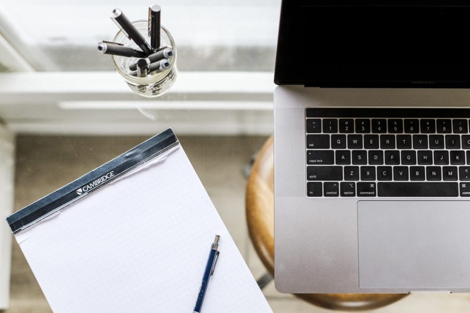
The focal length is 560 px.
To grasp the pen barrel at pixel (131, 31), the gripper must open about 11 millimetres.
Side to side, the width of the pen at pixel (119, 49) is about 12 millimetres.
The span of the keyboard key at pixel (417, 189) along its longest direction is 91 millimetres.
